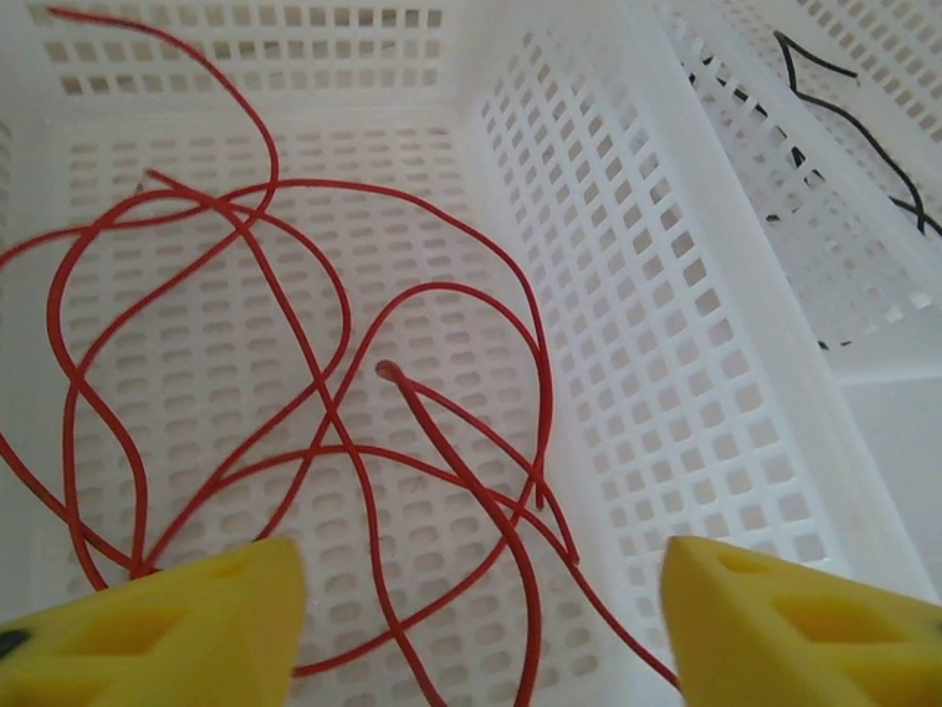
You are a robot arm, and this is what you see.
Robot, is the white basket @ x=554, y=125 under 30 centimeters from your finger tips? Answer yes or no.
yes
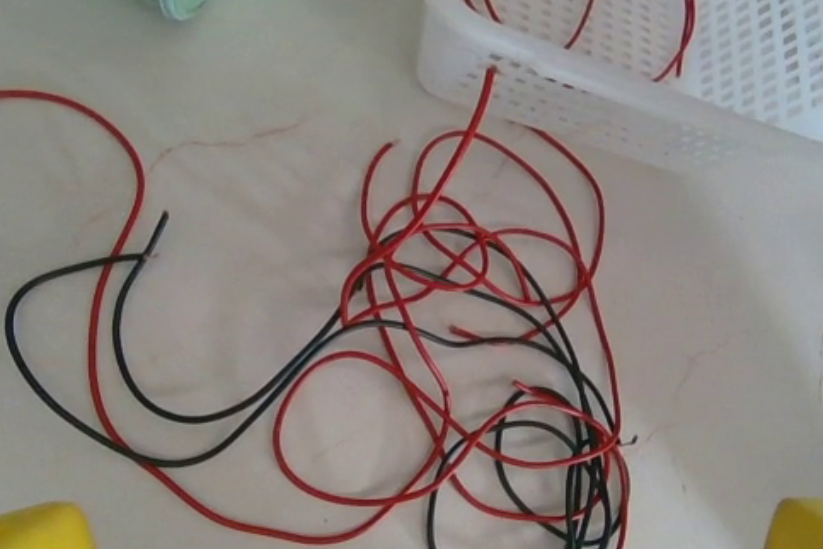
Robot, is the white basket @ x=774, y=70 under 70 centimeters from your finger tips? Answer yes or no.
yes
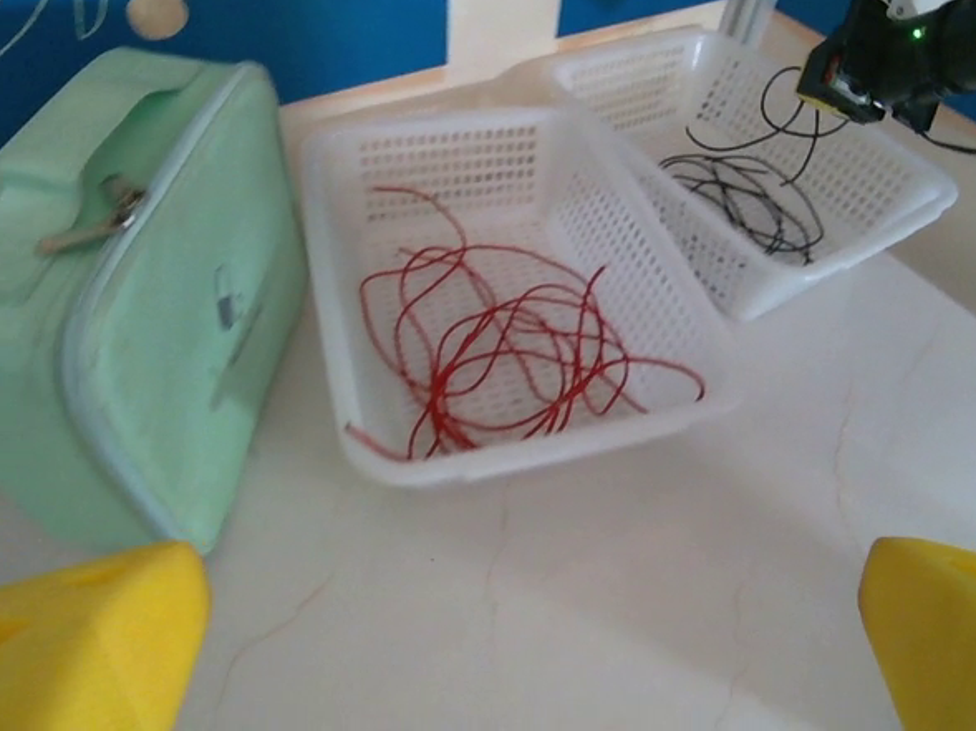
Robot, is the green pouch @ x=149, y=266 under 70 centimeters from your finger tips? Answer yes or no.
yes
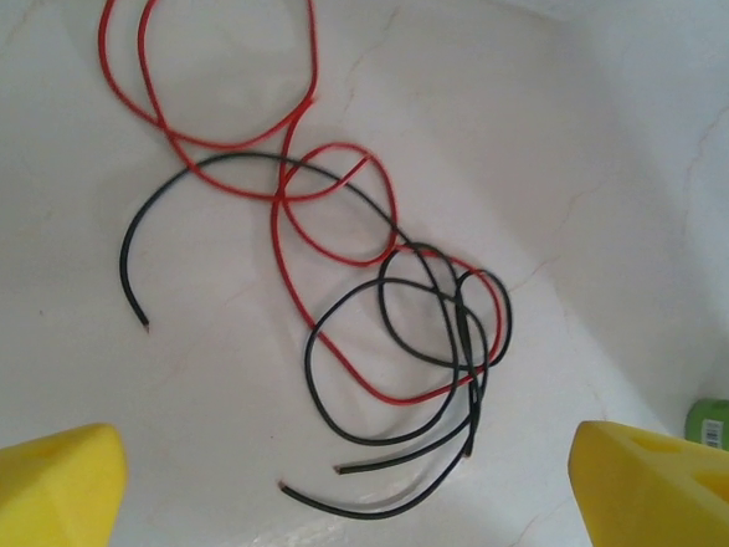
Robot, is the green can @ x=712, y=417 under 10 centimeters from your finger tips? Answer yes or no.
no
